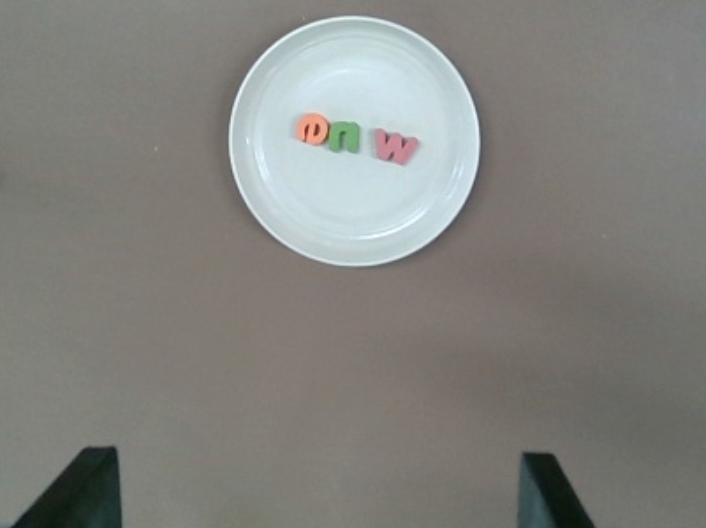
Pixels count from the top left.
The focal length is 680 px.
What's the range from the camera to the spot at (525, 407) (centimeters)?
62.0 centimeters.

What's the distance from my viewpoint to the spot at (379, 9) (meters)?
0.527 meters.

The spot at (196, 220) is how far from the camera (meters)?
0.589 meters.

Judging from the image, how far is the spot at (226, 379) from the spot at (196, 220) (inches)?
5.9 inches.

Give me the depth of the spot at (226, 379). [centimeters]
63.1 centimeters.

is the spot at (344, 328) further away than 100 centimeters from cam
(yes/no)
No.

